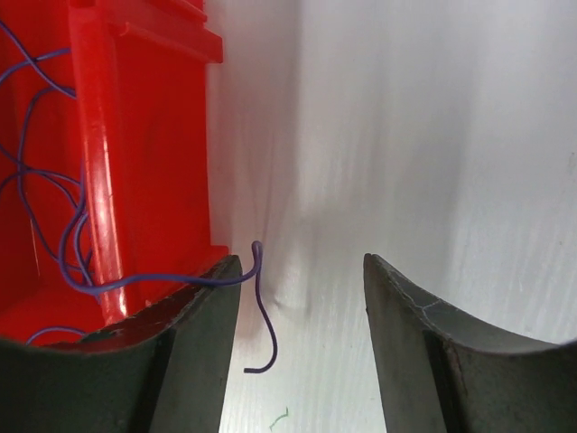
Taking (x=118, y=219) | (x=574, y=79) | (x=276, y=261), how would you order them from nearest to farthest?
1. (x=118, y=219)
2. (x=574, y=79)
3. (x=276, y=261)

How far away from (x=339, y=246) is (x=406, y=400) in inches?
3.59

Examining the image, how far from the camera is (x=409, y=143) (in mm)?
155

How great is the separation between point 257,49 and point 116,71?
7.6cm

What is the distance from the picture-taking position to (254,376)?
197 mm

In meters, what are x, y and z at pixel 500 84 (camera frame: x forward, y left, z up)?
(0.142, -0.080, 0.049)

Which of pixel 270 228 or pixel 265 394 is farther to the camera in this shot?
pixel 265 394

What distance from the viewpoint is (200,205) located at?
0.170 m

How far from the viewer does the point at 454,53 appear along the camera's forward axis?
144 mm

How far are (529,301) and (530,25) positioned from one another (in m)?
0.106

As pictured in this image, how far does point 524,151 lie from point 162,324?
0.140 m

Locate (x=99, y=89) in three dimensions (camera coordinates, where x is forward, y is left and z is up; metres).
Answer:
(0.100, 0.047, 0.032)

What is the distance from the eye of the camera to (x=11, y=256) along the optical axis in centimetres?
19.2

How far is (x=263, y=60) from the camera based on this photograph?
6.41 inches

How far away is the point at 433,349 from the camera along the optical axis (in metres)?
0.066

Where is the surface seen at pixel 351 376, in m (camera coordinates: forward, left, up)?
(0.183, -0.030, -0.076)

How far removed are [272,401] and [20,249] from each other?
146mm

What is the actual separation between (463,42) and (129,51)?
0.116 meters

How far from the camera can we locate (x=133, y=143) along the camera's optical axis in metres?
0.114

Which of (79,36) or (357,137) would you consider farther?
(357,137)

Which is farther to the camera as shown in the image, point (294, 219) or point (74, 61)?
point (294, 219)

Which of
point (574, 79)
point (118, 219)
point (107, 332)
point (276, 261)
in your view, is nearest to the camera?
point (107, 332)

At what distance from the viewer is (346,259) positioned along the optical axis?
17.2 centimetres
